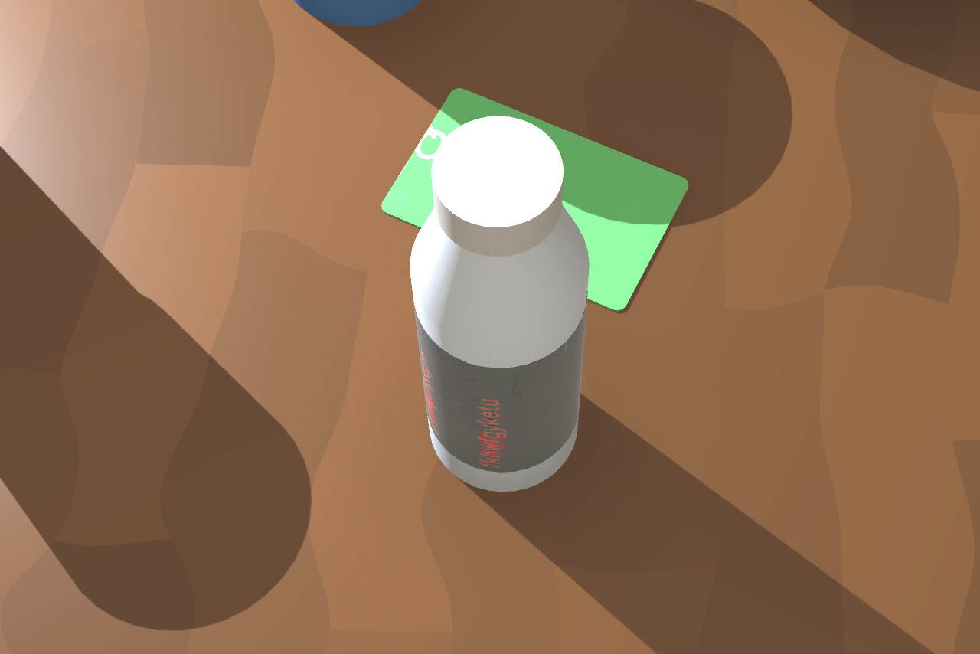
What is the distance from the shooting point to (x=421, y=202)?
1.749 feet

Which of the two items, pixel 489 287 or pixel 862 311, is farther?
pixel 862 311

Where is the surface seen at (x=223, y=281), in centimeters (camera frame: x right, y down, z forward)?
(-8.4, -1.4, 52.2)

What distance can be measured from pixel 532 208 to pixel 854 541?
16.9cm

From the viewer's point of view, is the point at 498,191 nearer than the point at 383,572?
Yes

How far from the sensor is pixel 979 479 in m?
0.486

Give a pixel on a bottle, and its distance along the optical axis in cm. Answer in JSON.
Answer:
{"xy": [500, 306], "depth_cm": 39.4}

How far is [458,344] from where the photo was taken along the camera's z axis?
0.409 m

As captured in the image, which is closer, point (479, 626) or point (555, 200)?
point (555, 200)

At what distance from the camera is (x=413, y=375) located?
1.658ft

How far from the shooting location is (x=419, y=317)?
0.419 metres

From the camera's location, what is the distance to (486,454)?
46.4 cm

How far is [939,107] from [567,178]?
126 mm

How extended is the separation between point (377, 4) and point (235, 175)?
0.250 ft

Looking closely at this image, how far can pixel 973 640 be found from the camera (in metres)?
0.464

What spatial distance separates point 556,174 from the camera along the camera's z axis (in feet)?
1.230

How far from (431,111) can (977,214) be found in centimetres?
18.0

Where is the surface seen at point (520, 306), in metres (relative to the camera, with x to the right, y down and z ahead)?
(0.007, -0.005, 0.395)
